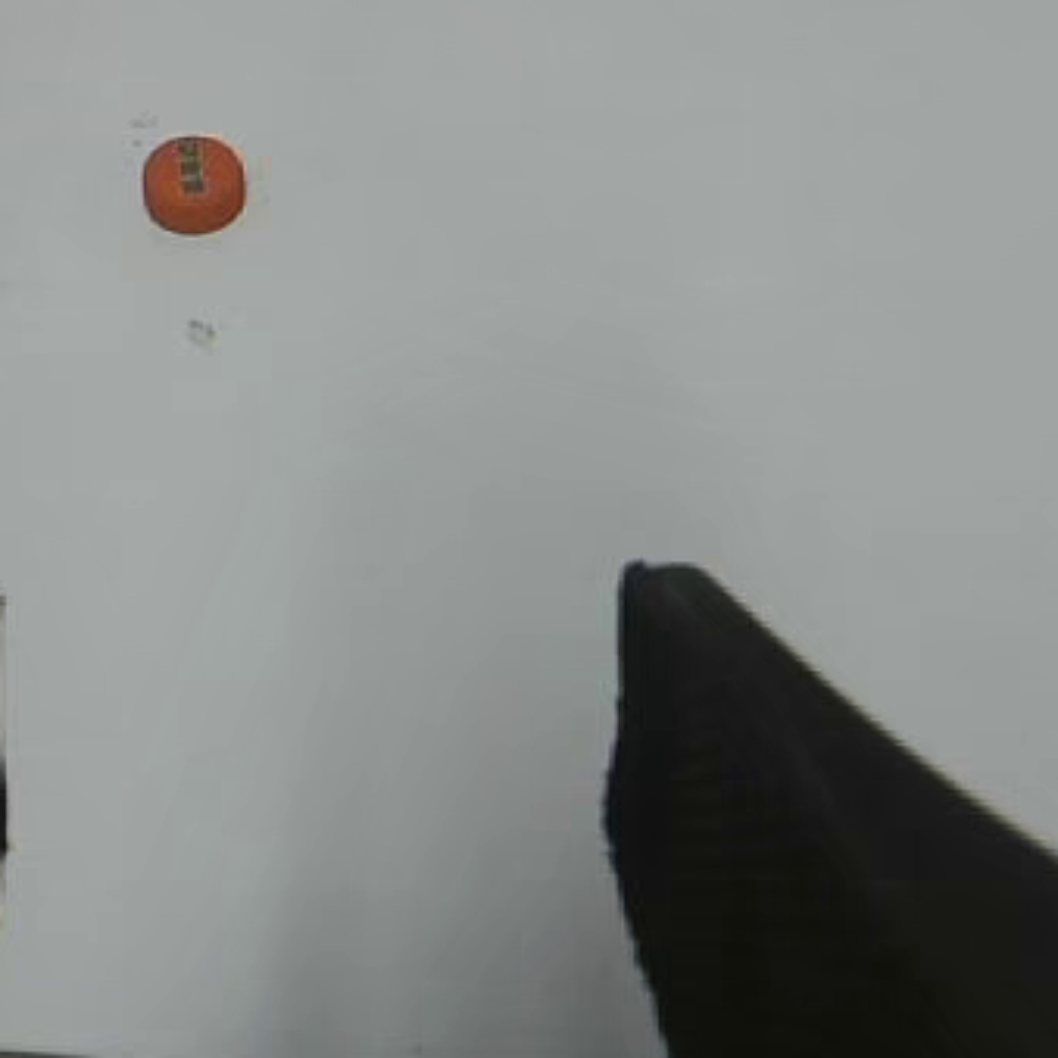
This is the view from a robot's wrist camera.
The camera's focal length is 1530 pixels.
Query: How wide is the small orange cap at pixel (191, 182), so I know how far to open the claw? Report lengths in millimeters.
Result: 28
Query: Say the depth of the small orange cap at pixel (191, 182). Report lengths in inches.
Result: 17.1
